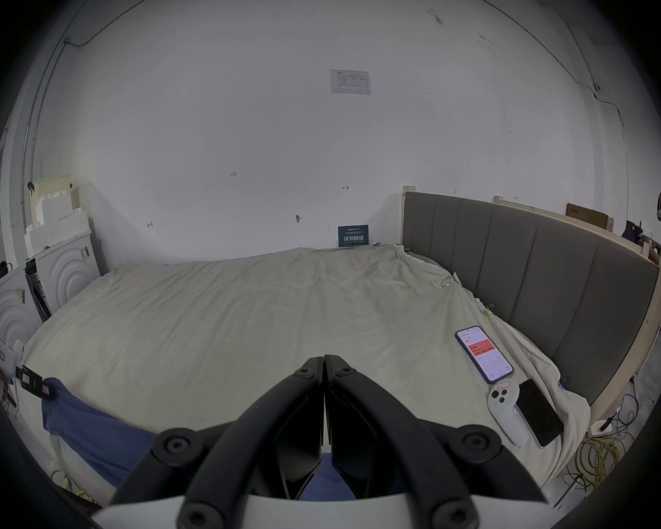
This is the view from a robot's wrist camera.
Question: What's the spatial distance between the surface at <424, 160> and the surface at <500, 350>?
1. 110.5 cm
2. 67.4 cm
3. 41.1 cm
Answer: 1

Question: Say the depth of the surface at <195, 234>.
1. 322.1 cm
2. 186.0 cm
3. 107.4 cm
4. 557.9 cm
Answer: 3

Question: What distance is there between the surface at <463, 390> and the surface at <417, 134>?
1. 126.1 cm
2. 74.8 cm
3. 212.8 cm
4. 359.1 cm
Answer: 1

Question: What's the camera depth reading for the surface at <246, 136>?
1. 93.1 cm
2. 61.2 cm
Answer: 1

Question: distance from camera to the surface at <424, 160>?
1. 70.1 cm
2. 107.9 cm
Answer: 2

Question: How far away does the surface at <463, 390> sit from the point where this was shot?
1. 29.8 cm
2. 8.2 cm
3. 56.9 cm
4. 15.6 cm
Answer: 1

Question: How far is the surface at <417, 134> from me, looking through this camera?
1. 22.2 cm
2. 101.9 cm
3. 10.3 cm
4. 47.5 cm
Answer: 2

